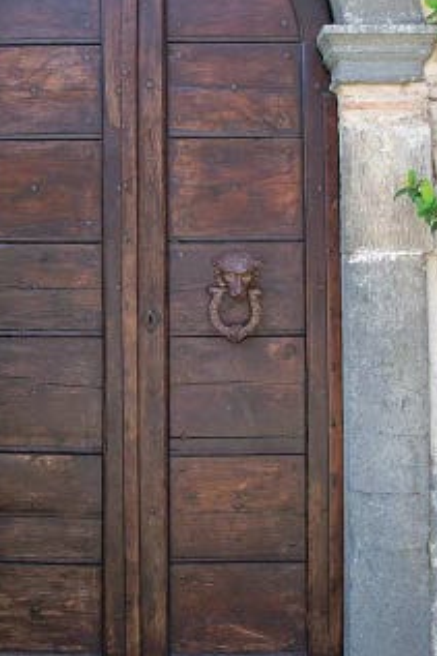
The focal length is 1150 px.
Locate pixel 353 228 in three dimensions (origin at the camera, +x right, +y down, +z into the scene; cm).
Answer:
(35, -26, 305)

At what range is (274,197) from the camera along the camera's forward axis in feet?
10.4

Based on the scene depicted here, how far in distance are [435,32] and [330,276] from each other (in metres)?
0.71

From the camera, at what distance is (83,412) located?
10.5ft

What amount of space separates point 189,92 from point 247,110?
0.56 feet

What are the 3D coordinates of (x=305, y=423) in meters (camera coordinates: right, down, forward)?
(0.24, 0.25, 3.23)

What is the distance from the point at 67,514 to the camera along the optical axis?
128 inches

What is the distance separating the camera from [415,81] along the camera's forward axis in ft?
9.93

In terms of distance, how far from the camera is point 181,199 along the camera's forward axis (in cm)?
317

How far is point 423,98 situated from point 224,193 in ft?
1.94

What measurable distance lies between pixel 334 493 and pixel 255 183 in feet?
2.87

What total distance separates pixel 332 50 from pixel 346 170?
1.05 ft

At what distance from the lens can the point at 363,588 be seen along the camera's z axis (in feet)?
10.3

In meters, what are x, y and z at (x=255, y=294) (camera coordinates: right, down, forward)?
(0.10, -0.09, 3.15)

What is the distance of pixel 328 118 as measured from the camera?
315 centimetres

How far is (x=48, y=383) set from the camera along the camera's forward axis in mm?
3204

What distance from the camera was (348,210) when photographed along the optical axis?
3.06m

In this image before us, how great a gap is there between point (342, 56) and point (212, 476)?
3.94 ft
